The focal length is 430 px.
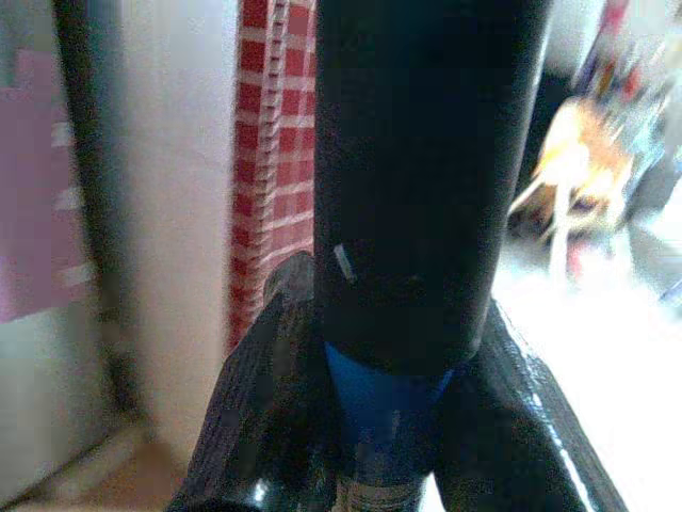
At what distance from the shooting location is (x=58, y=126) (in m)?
0.67

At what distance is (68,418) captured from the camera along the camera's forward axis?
0.84 m

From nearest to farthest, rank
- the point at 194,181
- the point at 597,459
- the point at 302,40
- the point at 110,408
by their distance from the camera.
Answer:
the point at 597,459
the point at 302,40
the point at 194,181
the point at 110,408

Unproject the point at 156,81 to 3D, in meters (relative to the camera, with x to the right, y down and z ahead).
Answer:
(-0.287, -0.266, 0.672)

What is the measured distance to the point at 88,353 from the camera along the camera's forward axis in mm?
832

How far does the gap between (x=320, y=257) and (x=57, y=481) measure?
41.97 inches

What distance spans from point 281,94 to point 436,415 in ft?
1.78

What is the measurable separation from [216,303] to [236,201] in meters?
0.20

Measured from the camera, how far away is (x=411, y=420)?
63 mm

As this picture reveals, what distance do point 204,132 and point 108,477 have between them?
0.77 metres

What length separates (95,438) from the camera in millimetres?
897

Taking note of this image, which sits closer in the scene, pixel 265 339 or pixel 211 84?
pixel 265 339

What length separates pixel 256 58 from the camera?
0.53 m

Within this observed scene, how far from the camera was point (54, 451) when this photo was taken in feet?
2.75

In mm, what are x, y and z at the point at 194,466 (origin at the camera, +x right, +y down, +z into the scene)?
(-19, 28, 56)

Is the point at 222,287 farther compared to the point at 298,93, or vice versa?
the point at 222,287

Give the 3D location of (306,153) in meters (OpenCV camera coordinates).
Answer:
(-0.049, -0.146, 0.638)

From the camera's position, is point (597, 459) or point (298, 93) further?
point (298, 93)

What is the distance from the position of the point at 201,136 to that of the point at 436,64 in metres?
0.64

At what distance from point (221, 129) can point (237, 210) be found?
116 mm

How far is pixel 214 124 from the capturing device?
61.3 cm

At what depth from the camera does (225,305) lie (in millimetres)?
715

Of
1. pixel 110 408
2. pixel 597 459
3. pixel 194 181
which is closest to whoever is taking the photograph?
pixel 597 459
